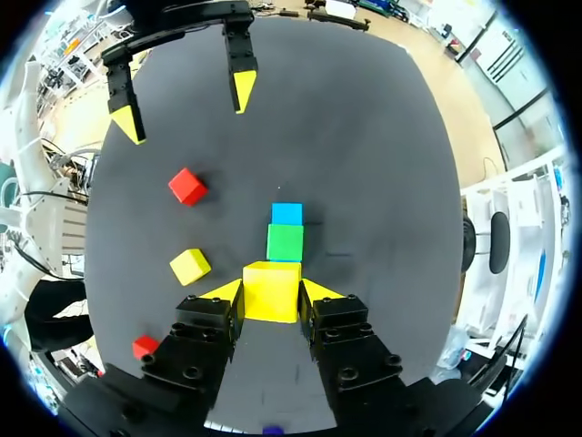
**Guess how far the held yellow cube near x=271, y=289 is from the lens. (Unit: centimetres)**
8.6 cm

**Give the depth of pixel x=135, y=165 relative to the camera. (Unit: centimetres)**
22.9 cm

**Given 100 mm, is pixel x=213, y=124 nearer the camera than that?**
No

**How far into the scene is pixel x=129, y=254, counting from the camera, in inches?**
8.2 in

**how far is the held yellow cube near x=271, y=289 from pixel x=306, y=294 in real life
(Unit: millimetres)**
19 mm

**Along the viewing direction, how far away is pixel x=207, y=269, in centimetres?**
20.0 cm

